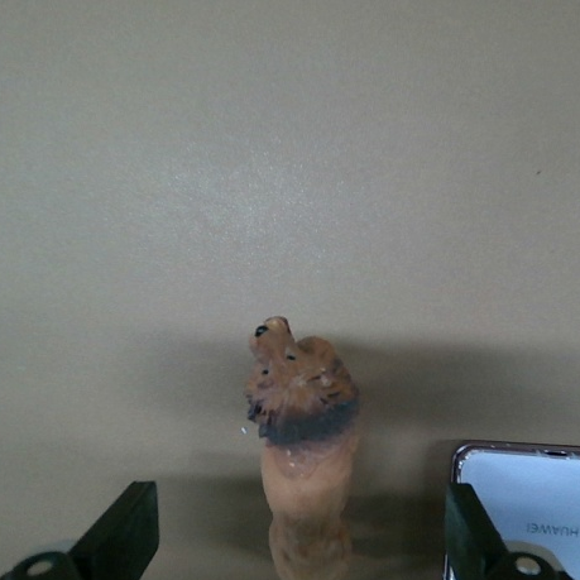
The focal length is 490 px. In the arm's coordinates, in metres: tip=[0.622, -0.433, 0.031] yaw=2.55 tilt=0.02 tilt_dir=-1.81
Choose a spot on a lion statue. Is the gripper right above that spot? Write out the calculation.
Lion statue: at (305, 461)
Where the gripper would land: (303, 493)
Error right in the picture ≈ 0.002 m
Error up in the picture ≈ 0.018 m
Picture right, in the arm's axes = (cos(yaw), sin(yaw)) = (cos(2.55), sin(2.55)) = (-0.830, 0.558)
Picture up, in the arm's axes = (-sin(yaw), cos(yaw)) = (-0.558, -0.830)
Move = error right · picture right + error up · picture up = 0.002 · (-0.830, 0.558) + 0.018 · (-0.558, -0.830) = (-0.012, -0.014) m
Goal = tip + move = (0.622, -0.433) + (-0.012, -0.014) = (0.610, -0.447) m
Length of the move = √((-0.012)² + (-0.014)²) = 0.018 m
Lined up (within 0.02 m)? 0.018 < 0.02, so yes
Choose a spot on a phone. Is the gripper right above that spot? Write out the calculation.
Phone: at (565, 513)
Where the gripper would land: (303, 493)
Error right in the picture ≈ 0.100 m
Error up in the picture ≈ -0.021 m
Picture right, in the arm's axes = (cos(yaw), sin(yaw)) = (cos(2.55), sin(2.55)) = (-0.830, 0.558)
Picture up, in the arm's axes = (-sin(yaw), cos(yaw)) = (-0.558, -0.830)
Move = error right · picture right + error up · picture up = 0.100 · (-0.830, 0.558) + (-0.021) · (-0.558, -0.830) = (-0.071, 0.073) m
Goal = tip + move = (0.622, -0.433) + (-0.071, 0.073) = (0.551, -0.360) m
Length of the move = √((-0.071)² + 0.073²) = 0.102 m
Lined up (within 0.02 m)? 0.102 ≥ 0.02, so no
